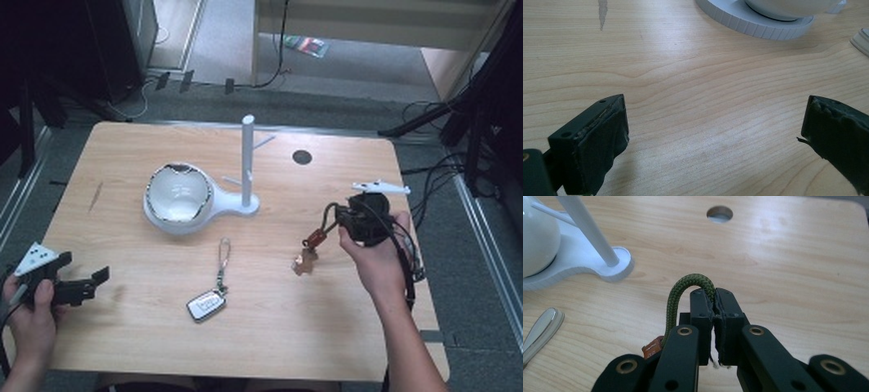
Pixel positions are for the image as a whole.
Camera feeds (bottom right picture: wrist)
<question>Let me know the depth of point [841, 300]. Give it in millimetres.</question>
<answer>235 millimetres or so.</answer>
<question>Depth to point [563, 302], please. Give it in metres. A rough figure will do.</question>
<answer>The camera is 0.26 metres from point [563, 302].</answer>
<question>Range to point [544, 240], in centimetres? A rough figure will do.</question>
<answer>About 24 centimetres.</answer>
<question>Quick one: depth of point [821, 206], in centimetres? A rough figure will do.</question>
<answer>33 centimetres, roughly.</answer>
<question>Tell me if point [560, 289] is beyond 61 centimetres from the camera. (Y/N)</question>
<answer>N</answer>
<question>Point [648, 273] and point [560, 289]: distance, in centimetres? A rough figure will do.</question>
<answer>Just about 14 centimetres.</answer>
